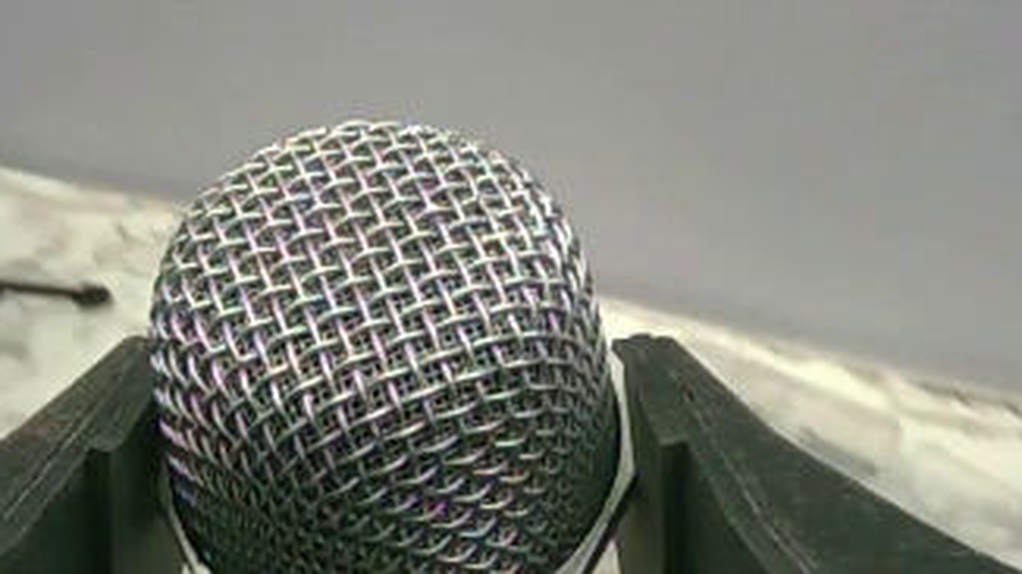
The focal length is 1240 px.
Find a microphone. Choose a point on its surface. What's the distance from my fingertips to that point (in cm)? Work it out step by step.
Where the fingertips would meet: at (406, 370), depth: about 14.9 cm
Microphone: at (396, 459), depth: about 10.7 cm
Forward = object depth - fingertip depth = 10.7 - 14.9 = -4.2 cm
Right of the fingertips: about 0.1 cm
Down from the fingertips: about 0.2 cm
Distance = sqrt(forward^2 + right^2 + down^2) = sqrt((-4.2)^2 + 0.1^2 + 0.2^2) = 4.2 cm
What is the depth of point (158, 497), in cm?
12.5
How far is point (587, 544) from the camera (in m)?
0.12
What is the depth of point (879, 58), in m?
0.66
